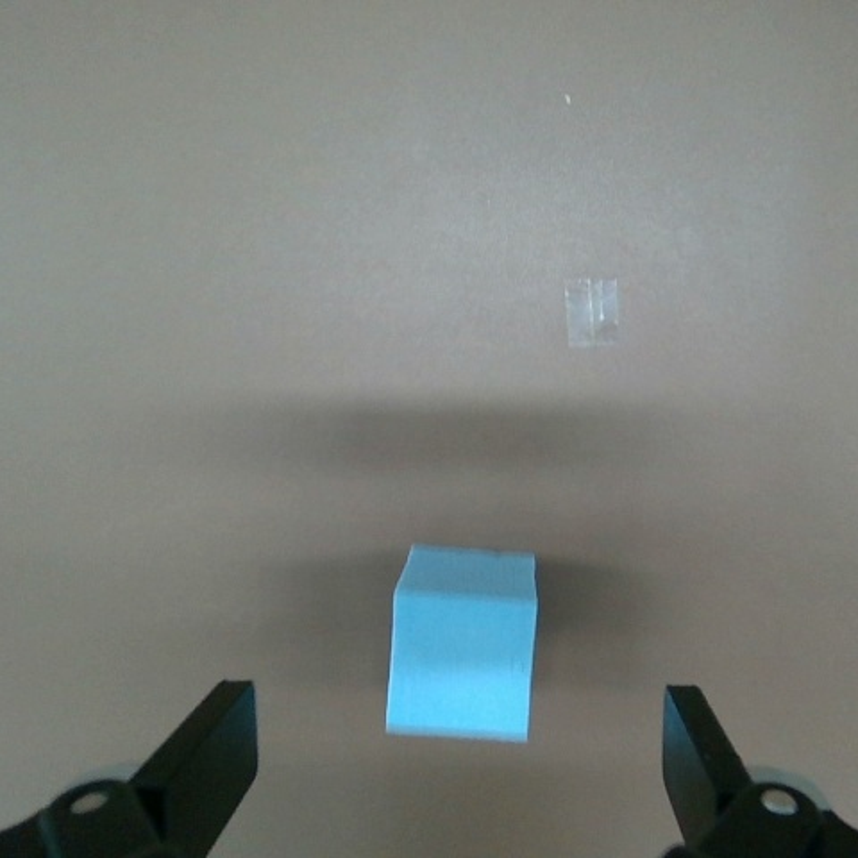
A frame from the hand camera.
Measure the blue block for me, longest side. The longest side of the blue block is approximately 0.082 m.
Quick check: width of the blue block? Side to side, the width of the blue block is about 0.058 m.
